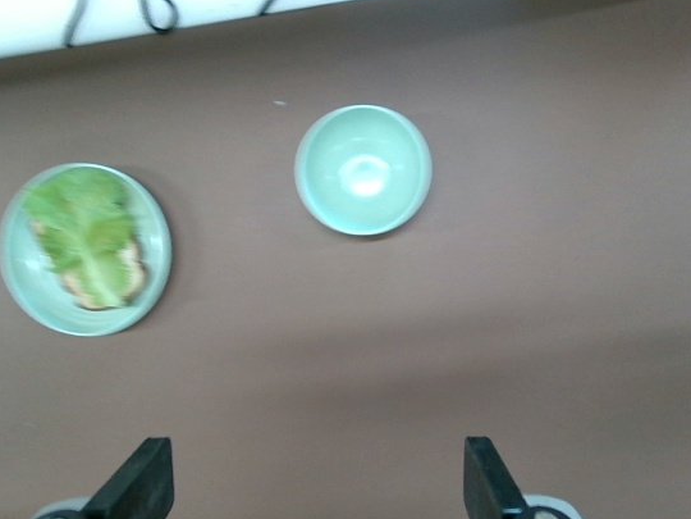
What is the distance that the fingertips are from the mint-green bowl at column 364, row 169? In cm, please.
Distance is 42.7 centimeters.
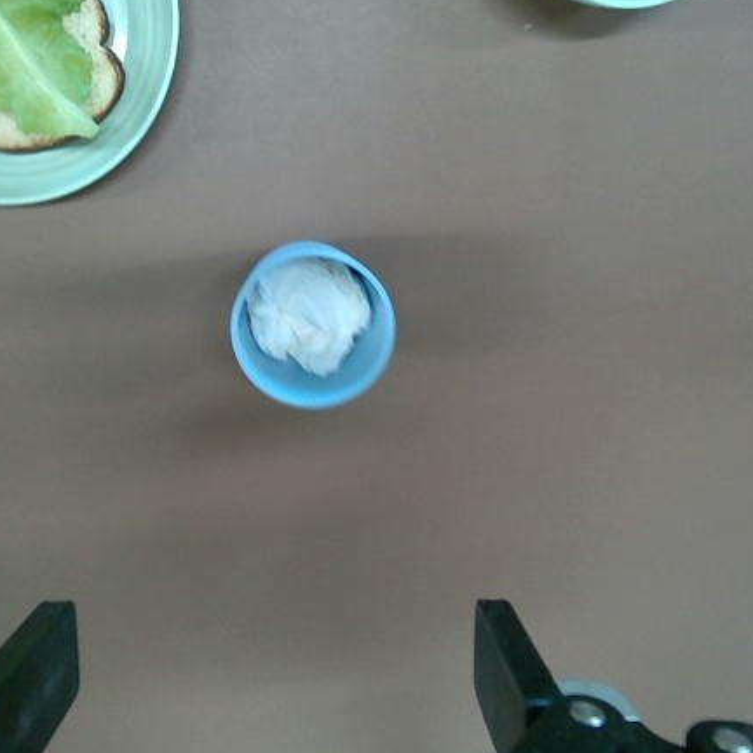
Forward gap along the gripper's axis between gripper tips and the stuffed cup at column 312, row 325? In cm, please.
Approximately 21.9 centimeters.
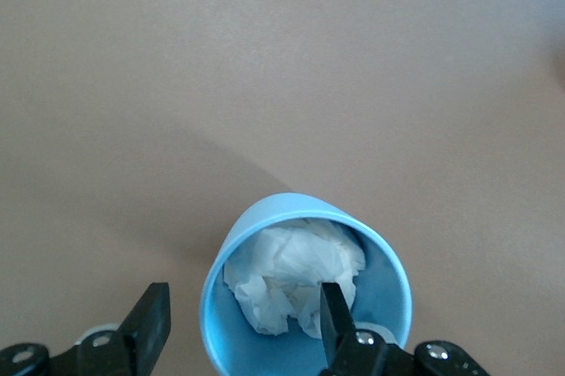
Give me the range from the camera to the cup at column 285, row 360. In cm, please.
Depth: 17.3 centimeters.
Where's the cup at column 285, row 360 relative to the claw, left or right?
For the cup at column 285, row 360, it's right.
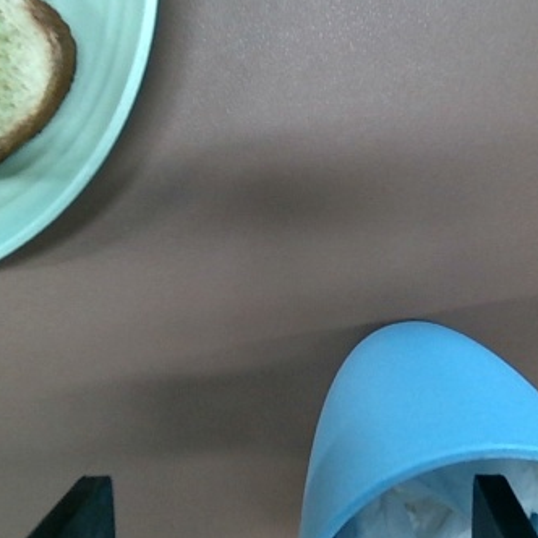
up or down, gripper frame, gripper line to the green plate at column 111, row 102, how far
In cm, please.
It's 10.3 centimeters up.
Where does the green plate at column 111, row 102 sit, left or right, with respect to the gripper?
I'd say left.
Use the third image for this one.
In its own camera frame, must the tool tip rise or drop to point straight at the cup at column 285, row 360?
In the picture, down.
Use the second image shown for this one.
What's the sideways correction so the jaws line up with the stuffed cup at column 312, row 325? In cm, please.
0.5 centimeters right, approximately.
